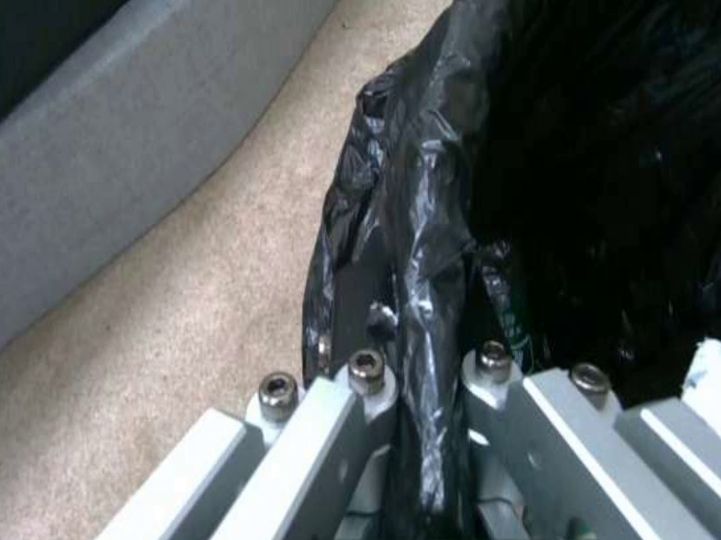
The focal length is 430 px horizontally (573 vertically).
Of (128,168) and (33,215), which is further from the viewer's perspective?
(128,168)

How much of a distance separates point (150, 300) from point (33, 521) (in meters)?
0.20

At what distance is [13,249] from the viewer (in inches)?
17.17

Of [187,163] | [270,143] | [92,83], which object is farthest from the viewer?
[270,143]

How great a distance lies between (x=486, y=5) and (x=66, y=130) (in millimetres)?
448

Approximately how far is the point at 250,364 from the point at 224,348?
0.04 metres

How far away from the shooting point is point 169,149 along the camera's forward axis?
0.51 m

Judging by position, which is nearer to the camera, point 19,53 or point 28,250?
point 19,53

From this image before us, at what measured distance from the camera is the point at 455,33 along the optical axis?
0.361ft

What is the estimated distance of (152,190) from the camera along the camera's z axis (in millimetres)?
520

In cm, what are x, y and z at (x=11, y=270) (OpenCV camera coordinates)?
(-38.1, 0.0, 44.7)

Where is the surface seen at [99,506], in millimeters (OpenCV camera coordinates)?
(-255, 174, 406)

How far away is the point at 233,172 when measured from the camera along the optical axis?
1.885ft

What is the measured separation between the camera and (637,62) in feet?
0.55

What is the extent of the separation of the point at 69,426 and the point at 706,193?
21.79 inches

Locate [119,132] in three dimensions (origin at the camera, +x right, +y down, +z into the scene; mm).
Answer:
(-262, -112, 451)

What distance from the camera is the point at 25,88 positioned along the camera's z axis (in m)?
0.38

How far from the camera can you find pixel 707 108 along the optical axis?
176 millimetres

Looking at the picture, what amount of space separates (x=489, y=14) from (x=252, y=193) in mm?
477

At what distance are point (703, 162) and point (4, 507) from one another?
0.60 m

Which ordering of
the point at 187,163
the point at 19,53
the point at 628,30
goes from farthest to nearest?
1. the point at 187,163
2. the point at 19,53
3. the point at 628,30

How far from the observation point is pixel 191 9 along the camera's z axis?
0.45 meters

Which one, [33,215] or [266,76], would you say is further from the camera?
[266,76]
